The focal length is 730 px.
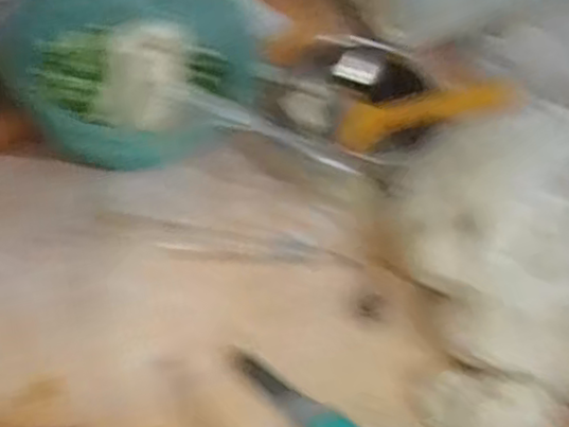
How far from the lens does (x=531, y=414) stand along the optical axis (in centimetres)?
60.2

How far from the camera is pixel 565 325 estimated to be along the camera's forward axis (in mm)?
620

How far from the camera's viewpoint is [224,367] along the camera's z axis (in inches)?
22.86

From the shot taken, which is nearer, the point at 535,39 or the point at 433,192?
the point at 433,192

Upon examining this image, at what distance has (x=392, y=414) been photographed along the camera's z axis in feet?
1.97

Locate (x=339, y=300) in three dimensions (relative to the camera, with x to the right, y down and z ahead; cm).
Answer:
(4.0, 7.2, 63.8)

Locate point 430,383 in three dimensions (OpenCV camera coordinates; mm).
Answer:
(104, 129, 605)

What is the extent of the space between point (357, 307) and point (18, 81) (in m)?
0.35

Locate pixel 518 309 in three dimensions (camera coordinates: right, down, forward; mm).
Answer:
(171, 74, 628)

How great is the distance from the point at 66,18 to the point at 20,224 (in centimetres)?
21.3

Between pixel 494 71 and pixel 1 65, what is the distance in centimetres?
46.8

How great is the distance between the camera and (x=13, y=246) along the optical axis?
57.9 cm

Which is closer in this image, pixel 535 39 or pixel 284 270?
pixel 284 270

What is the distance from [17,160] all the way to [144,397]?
24.6 cm

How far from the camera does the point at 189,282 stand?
2.008 feet

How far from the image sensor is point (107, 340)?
55.6cm

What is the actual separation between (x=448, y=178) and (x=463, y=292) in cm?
9.6

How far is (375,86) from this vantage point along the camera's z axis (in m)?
0.68

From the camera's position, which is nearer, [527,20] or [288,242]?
[288,242]

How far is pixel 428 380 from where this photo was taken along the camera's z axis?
1.987ft

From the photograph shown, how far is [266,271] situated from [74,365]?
18.5 cm
